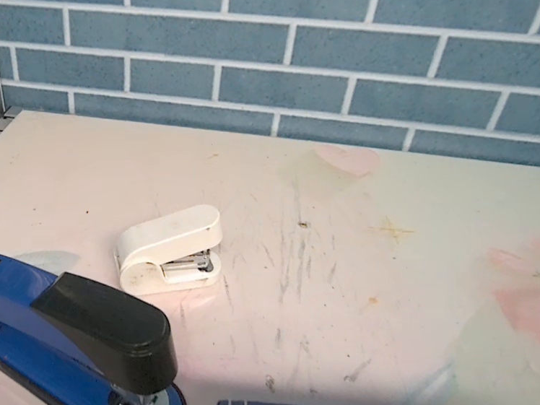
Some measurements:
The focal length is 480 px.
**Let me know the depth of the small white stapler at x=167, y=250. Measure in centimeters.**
~27.5 cm.

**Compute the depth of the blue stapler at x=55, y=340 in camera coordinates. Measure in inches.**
~7.9 in.

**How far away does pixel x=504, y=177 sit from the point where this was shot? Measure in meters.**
~0.460 m.

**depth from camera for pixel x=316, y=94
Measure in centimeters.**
~49.0 cm.

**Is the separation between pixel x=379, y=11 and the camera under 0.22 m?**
No.

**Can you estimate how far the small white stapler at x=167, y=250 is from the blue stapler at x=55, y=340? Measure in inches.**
~3.4 in.

